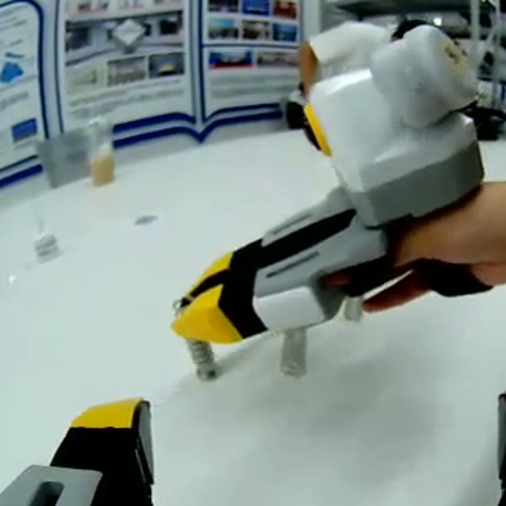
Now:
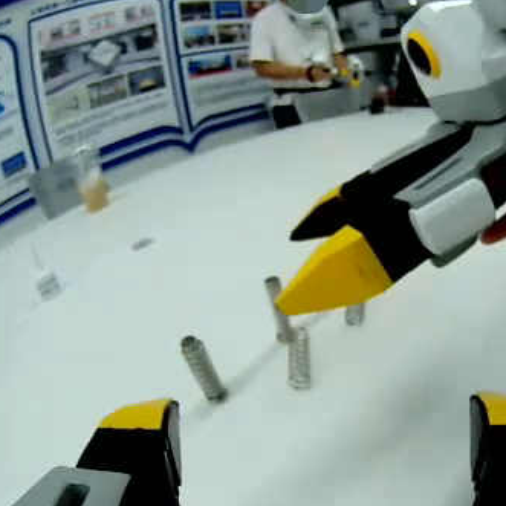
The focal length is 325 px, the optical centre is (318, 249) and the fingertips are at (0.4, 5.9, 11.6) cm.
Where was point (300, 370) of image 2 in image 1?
[295, 356]
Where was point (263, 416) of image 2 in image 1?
[253, 397]
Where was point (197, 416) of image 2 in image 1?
[184, 391]
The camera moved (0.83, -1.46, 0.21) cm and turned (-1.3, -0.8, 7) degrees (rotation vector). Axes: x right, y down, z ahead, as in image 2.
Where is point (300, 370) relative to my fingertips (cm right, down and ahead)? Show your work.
Same point in image 1: (295, 356)
Lens distortion: too large to triangulate
Depth by eye ≈ 22.3 cm
Right of the camera ≈ -1.3 cm
Down from the camera ≈ 8.7 cm
Offset = (right, down, depth) - fingertips = (-1.3, 8.7, 22.3) - (0.4, 5.9, 11.6) = (-1.7, 2.8, 10.7) cm
Would the fingertips close on that exact spot? no
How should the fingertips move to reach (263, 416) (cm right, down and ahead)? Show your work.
Same point in image 1: (253, 397)
Lens distortion: too large to triangulate
Depth by eye ≈ 19.4 cm
Right of the camera ≈ -3.7 cm
Down from the camera ≈ 11.1 cm
Offset = (right, down, depth) - fingertips = (-3.7, 11.1, 19.4) - (0.4, 5.9, 11.6) = (-4.1, 5.2, 7.8) cm
Would the fingertips close on that exact spot? no
